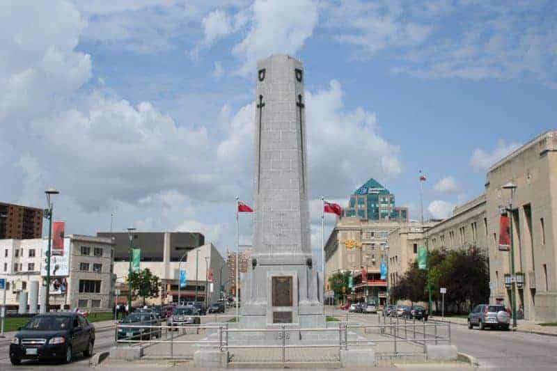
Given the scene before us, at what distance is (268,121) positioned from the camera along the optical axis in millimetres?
30078

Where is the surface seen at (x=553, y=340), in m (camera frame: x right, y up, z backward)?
(13.63, -7.71, -31.89)

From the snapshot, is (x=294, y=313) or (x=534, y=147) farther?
(x=534, y=147)

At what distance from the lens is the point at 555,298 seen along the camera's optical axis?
5059 cm

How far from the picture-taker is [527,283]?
5703cm

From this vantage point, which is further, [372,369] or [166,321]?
[166,321]

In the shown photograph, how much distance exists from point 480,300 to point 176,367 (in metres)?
55.8

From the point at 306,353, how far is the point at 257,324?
6.08 metres

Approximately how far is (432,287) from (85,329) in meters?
52.9

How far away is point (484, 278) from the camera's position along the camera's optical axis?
224 ft

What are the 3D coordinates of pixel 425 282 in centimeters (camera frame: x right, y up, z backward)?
(1708, -1136, -7488)

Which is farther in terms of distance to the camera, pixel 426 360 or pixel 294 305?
pixel 294 305

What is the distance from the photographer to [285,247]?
28922 mm

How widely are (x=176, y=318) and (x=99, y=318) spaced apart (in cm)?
2658

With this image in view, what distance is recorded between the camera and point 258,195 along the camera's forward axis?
29.9 m

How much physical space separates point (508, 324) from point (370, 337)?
44.9 feet

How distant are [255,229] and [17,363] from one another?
40.8 feet

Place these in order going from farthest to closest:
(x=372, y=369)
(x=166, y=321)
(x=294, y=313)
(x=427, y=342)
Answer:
(x=166, y=321) → (x=294, y=313) → (x=427, y=342) → (x=372, y=369)

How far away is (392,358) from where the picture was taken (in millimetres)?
20516

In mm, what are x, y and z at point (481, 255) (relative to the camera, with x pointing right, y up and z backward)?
(22680, -7781, -71812)

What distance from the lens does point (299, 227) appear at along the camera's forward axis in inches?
1147

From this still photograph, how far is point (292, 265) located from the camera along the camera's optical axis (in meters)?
28.5

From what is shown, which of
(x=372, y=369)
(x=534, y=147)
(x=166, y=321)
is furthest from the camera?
(x=534, y=147)
